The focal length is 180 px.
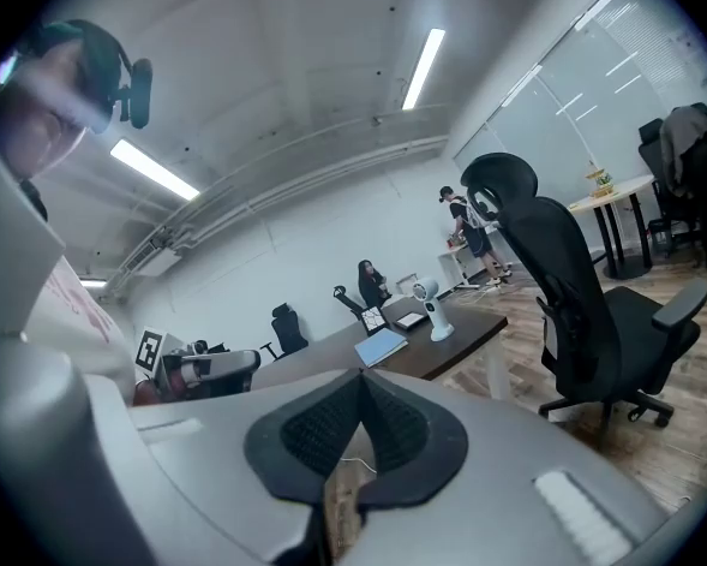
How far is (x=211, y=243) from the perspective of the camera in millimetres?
2965

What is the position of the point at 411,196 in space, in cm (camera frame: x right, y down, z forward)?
(107.8, -164.0, 313.4)

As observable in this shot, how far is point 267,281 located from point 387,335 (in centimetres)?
284.0

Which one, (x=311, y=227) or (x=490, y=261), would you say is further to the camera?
(x=311, y=227)

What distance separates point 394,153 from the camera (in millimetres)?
2719

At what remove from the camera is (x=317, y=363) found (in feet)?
2.508

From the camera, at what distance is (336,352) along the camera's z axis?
0.795 m

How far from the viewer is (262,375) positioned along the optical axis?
936 mm

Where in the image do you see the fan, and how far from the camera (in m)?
(435,308), 0.479 m

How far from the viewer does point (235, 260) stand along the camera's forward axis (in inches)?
117.30

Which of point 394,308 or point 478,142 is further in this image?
point 478,142

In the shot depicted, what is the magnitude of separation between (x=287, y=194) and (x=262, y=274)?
141.2 centimetres

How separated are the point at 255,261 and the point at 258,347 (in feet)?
4.991

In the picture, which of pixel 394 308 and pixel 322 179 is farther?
pixel 322 179

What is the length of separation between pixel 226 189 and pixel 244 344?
8.788 feet

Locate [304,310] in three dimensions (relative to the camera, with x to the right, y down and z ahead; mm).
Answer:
(-831, 465, 3002)

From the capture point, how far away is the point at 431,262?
10.181ft

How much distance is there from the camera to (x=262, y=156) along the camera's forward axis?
1990mm
